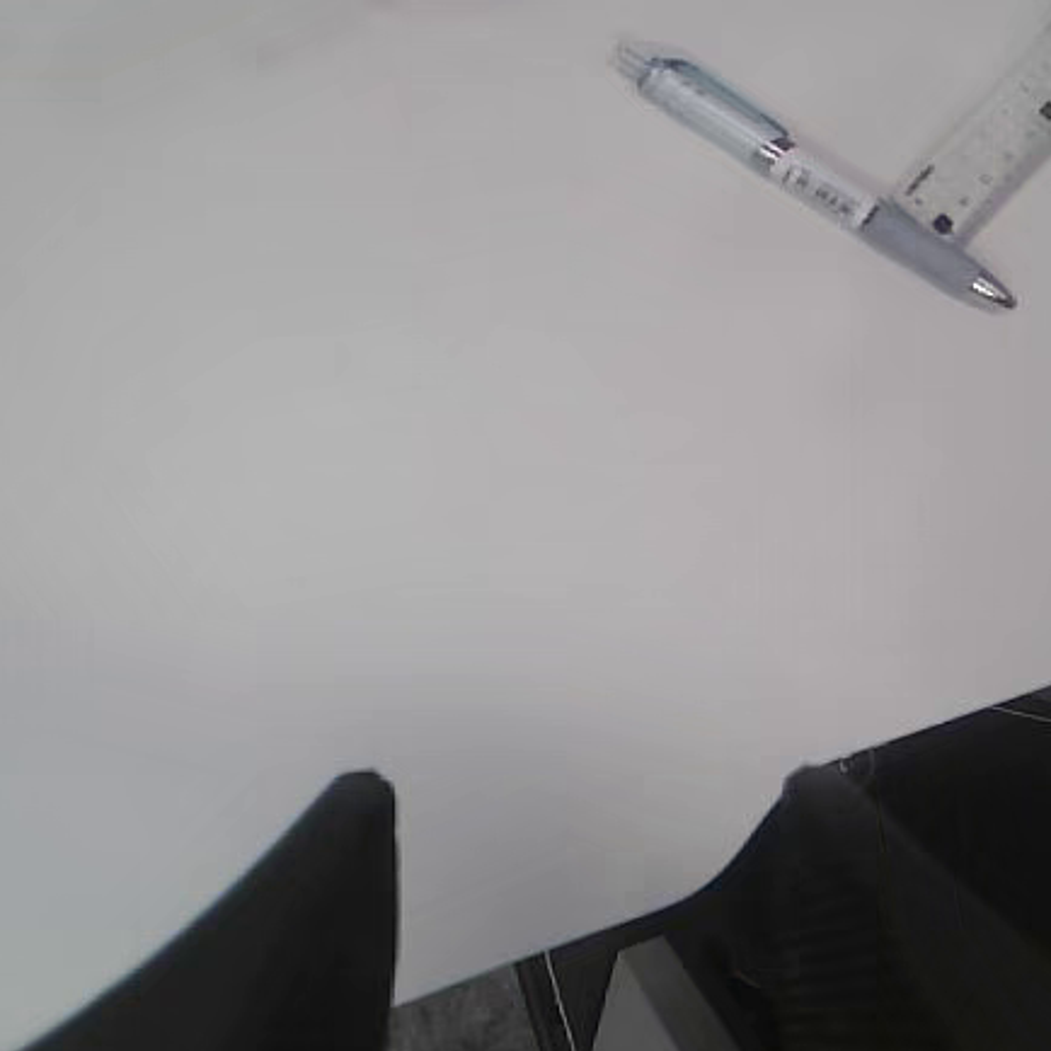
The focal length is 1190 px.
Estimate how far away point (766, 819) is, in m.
0.370
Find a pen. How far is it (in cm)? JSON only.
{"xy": [667, 78], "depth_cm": 37.4}
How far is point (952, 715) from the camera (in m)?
0.376
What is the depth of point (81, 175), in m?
0.361
